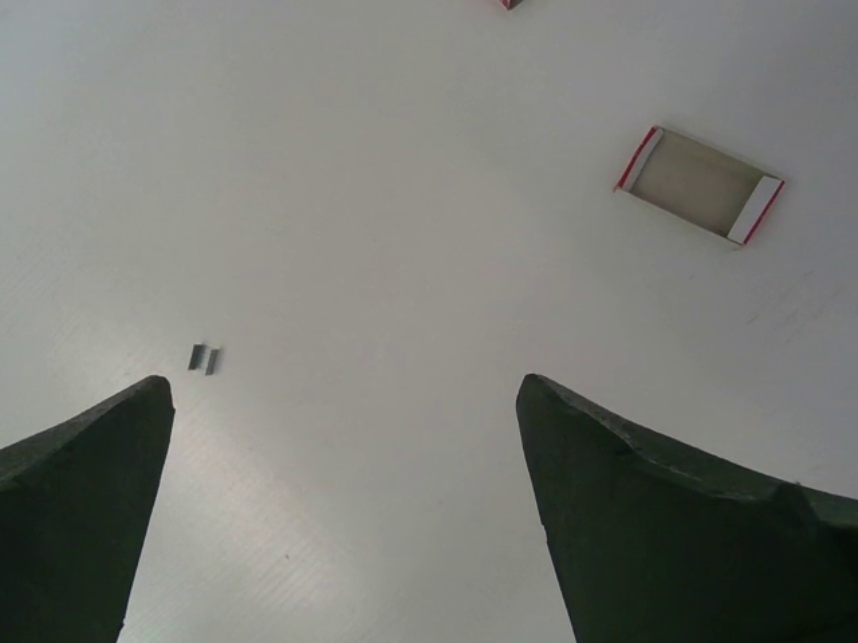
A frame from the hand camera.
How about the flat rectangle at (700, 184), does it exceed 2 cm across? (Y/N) Y
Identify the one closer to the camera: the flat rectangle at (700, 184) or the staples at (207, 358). The flat rectangle
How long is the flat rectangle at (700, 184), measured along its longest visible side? About 7.0 cm
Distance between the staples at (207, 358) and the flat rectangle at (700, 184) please About 29.1 cm
